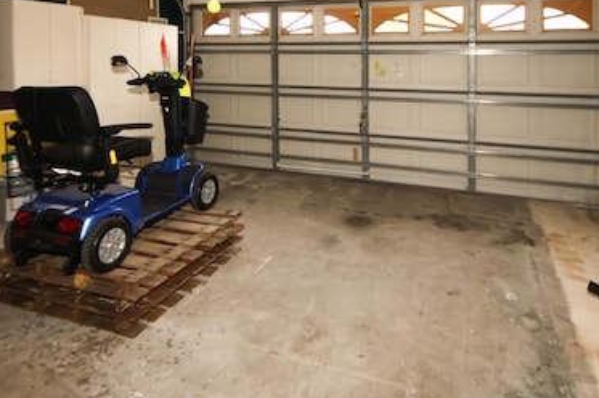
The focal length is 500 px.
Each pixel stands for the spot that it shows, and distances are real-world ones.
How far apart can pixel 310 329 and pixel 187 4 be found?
6.24 m

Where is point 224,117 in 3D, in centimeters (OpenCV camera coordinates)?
(-120, -130, 776)

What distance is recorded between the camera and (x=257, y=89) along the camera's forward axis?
293 inches

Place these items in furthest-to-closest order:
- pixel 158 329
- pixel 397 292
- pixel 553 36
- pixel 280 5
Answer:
1. pixel 280 5
2. pixel 553 36
3. pixel 397 292
4. pixel 158 329

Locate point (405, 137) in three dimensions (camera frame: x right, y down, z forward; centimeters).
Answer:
(142, -85, 673)

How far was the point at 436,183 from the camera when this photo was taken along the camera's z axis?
6.71 metres

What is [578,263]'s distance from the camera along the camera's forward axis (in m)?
4.20

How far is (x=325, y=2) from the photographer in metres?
6.78

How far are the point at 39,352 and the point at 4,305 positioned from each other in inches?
27.9

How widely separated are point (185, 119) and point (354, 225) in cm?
196

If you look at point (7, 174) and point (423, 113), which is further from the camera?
point (423, 113)

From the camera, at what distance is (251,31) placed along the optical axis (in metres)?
7.34

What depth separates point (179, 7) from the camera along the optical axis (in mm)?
7567

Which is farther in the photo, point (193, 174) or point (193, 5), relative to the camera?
point (193, 5)

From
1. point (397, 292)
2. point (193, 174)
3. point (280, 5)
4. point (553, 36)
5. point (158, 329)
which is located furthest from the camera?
point (280, 5)

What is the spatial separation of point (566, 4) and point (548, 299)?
399 centimetres

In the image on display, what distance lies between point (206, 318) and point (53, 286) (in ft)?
3.33

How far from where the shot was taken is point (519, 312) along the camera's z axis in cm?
337

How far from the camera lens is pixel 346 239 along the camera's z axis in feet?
15.3

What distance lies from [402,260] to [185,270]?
174 cm

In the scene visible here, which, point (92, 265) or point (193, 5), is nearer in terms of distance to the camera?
point (92, 265)

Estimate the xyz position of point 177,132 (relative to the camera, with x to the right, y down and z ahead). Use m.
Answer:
(-1.12, -0.62, 4.50)

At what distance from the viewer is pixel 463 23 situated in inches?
245
